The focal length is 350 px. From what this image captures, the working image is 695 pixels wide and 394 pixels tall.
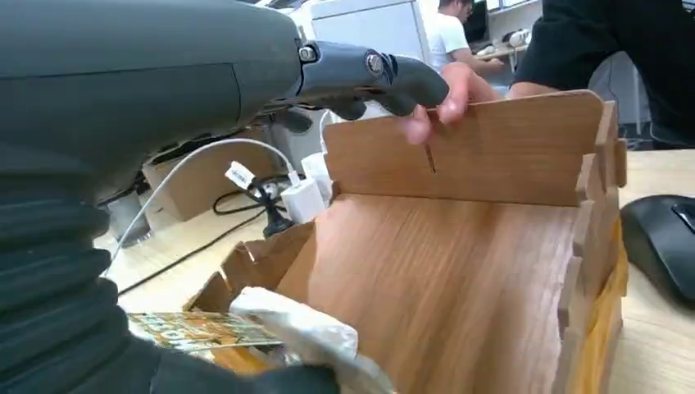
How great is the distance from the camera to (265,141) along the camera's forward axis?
0.80 meters

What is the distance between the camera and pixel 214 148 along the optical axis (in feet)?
2.34
